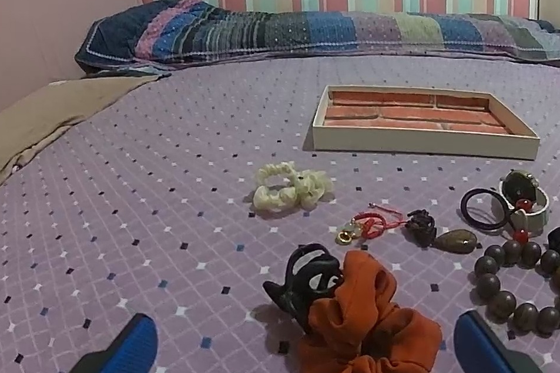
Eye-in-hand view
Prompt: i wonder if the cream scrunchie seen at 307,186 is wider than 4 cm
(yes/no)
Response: Yes

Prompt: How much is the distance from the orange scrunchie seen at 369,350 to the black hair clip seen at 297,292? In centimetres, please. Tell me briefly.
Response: About 5.6 cm.

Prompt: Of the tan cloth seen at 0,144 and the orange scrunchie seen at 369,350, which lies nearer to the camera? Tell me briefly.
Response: the orange scrunchie

